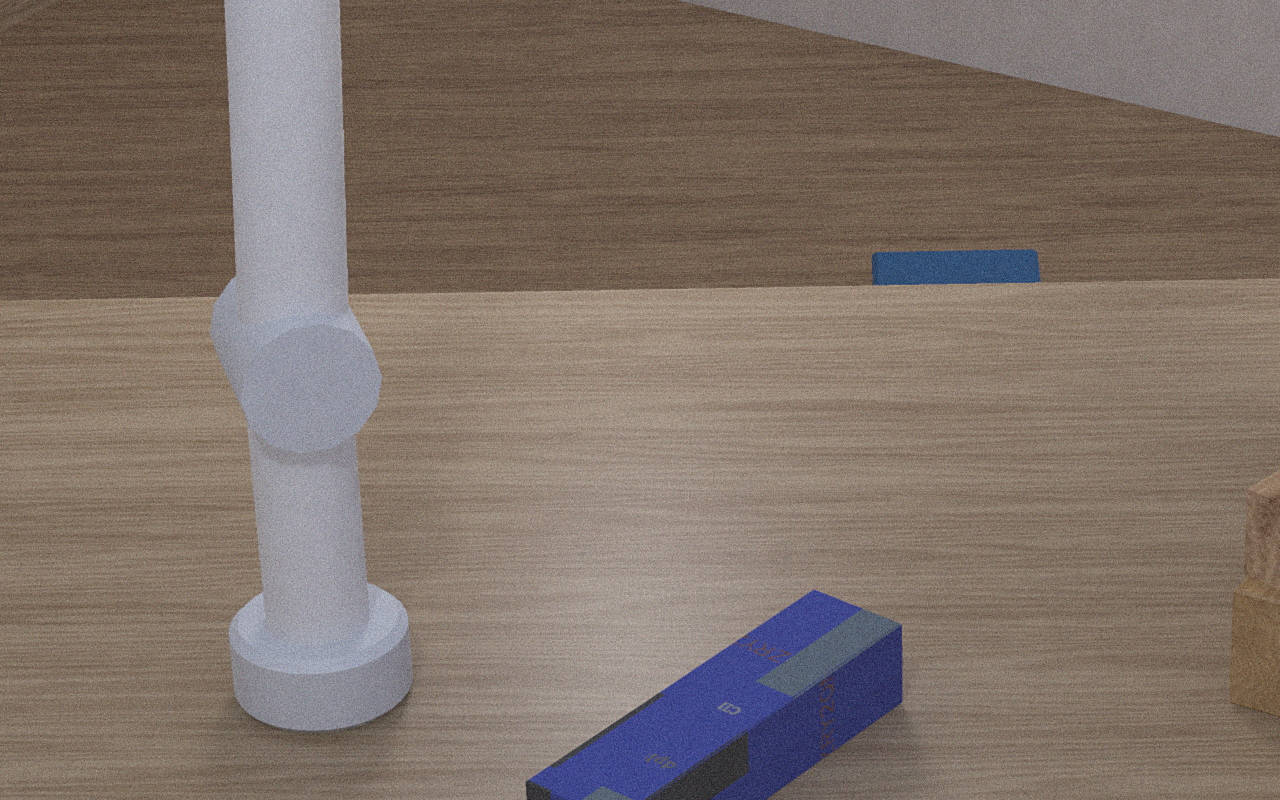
Which of the two, pixel <481, 134> or pixel <617, 501>, is further from the camera?
pixel <481, 134>
Say whether pixel <358, 446> sits closer to the lens than pixel <1156, 70> does. Reply YES or NO.
YES
I want to know how far pixel <1257, 675> is from the camera. Report lengths in m. Digits only.
1.65
Checking: how far is pixel <1257, 675> from pixel <372, 654> (m)? Digits only.
0.36
I need to know: is pixel <583, 208> nearer the camera than pixel <372, 654> is? Reply YES or NO.
NO
Please determine how far apart pixel <358, 446> and pixel <583, 208> are. Report lengths in m. Digits only.
2.37
